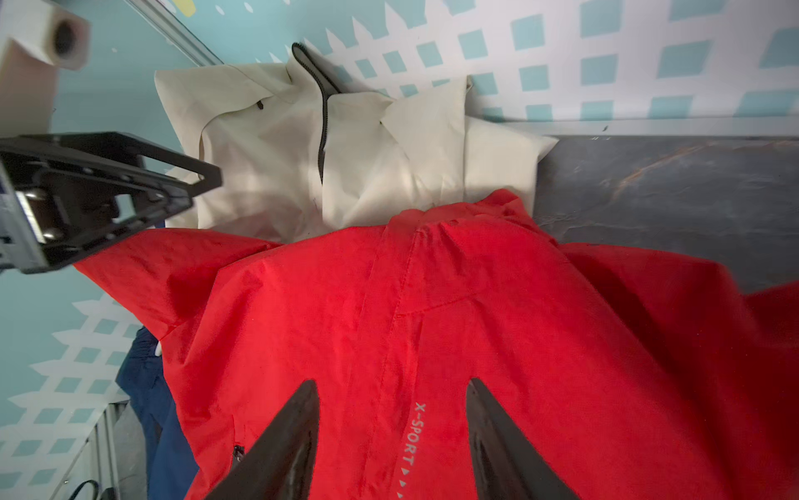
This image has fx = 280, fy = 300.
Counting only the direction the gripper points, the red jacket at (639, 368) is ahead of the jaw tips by 4.7 cm.
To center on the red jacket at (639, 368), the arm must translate right.
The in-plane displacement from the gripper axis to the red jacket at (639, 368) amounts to 13.4 cm right and 3.8 cm down.
